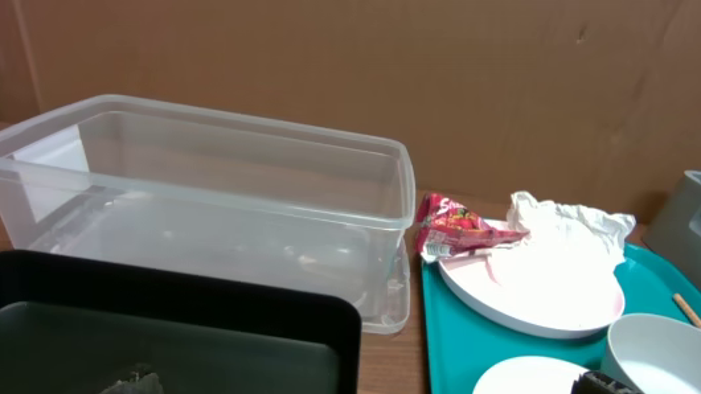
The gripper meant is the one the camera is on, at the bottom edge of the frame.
the black tray @ (144, 354) depth along approach from the gripper tips: 155 mm.
hand lateral shift for the black tray @ (144, 354): 152 mm to the left.
the teal tray @ (454, 354) approach depth from the jaw tips: 193 mm.
lateral move to align with the teal tray @ (454, 354): 67 mm to the right.
